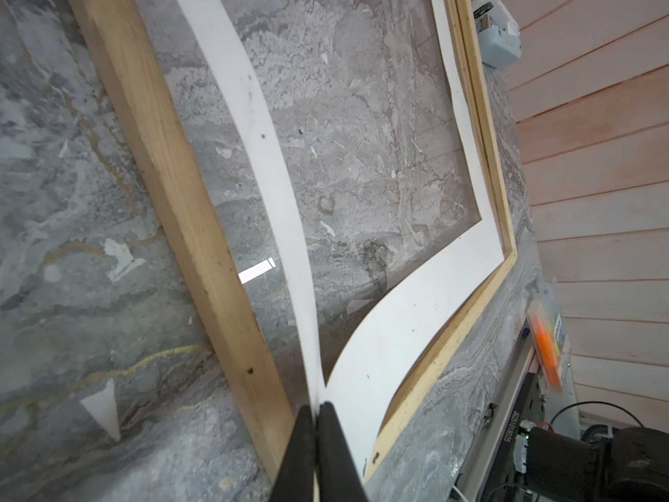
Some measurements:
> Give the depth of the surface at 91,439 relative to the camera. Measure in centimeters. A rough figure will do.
Approximately 9 cm.
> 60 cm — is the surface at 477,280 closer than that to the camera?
Yes
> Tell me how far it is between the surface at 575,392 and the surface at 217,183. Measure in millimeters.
The distance is about 753 mm.
